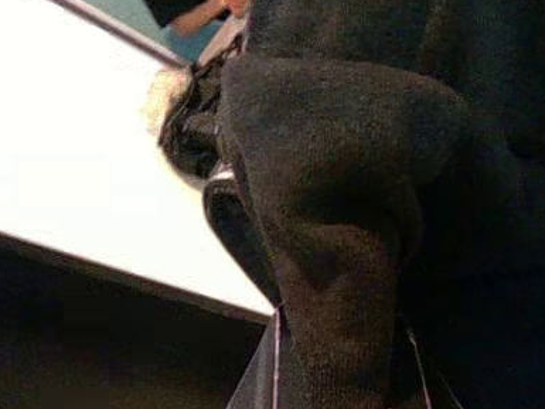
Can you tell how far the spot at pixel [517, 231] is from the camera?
9.3 centimeters
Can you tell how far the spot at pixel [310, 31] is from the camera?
8.4 centimeters
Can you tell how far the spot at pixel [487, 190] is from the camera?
8.8 centimeters
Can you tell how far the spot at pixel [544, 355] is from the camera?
10.0 centimeters
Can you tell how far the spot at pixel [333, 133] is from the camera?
7.1 centimeters
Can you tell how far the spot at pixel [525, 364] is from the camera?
9.9 centimeters
